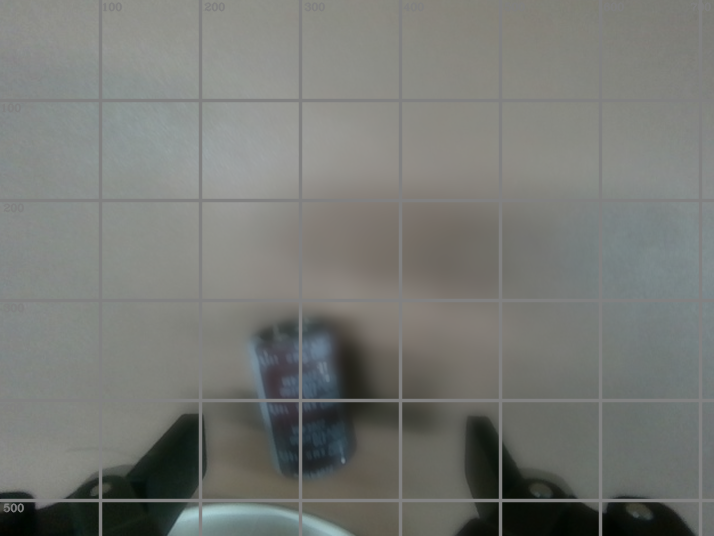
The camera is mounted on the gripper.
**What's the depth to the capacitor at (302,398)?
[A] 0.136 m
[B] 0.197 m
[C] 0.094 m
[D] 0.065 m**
[A] 0.136 m

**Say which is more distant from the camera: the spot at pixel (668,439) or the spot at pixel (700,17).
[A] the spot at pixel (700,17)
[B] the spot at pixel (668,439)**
[B] the spot at pixel (668,439)

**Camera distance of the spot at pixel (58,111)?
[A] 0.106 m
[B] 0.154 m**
[B] 0.154 m

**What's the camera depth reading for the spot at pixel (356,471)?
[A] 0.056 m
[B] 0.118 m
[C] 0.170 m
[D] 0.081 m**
[C] 0.170 m

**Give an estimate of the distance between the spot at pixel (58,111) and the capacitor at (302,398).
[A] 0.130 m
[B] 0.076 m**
[A] 0.130 m

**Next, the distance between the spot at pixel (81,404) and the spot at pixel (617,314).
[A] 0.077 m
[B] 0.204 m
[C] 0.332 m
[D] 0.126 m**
[B] 0.204 m

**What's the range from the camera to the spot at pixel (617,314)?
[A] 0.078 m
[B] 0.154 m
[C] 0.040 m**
[B] 0.154 m

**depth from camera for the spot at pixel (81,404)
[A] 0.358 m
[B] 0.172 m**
[B] 0.172 m

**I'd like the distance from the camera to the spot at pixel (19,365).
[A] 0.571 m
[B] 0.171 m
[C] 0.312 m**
[B] 0.171 m

